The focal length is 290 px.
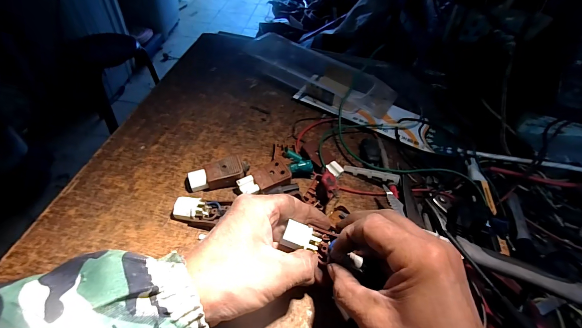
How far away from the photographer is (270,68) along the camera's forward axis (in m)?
0.473

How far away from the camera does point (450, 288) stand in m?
0.178

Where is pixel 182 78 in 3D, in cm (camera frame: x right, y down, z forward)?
(-17.1, -13.4, 46.1)

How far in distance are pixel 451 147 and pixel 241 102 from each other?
30.7 centimetres

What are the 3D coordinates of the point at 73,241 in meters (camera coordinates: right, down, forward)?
(-0.203, 0.073, 0.274)

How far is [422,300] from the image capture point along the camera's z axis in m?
0.178

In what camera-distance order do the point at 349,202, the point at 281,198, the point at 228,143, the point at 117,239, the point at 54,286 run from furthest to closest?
1. the point at 228,143
2. the point at 349,202
3. the point at 117,239
4. the point at 281,198
5. the point at 54,286

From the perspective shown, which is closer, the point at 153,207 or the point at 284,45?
the point at 153,207

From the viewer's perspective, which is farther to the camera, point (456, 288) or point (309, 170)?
point (309, 170)

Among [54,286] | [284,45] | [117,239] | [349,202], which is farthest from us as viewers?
[284,45]

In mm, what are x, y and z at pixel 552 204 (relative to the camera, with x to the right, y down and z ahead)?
(335, 52, 376)

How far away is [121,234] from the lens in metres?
0.285

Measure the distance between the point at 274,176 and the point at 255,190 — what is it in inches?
1.06

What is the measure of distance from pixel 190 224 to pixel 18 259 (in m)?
0.144

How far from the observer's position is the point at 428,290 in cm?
17.7

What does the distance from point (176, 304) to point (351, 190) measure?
23.5cm

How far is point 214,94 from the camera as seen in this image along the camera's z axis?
1.460ft

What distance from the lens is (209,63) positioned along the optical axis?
0.505 m

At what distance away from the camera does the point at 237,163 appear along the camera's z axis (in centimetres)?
32.8

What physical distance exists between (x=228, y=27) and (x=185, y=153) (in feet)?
8.525

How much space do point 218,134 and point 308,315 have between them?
0.806 ft

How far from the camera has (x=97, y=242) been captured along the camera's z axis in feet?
0.907
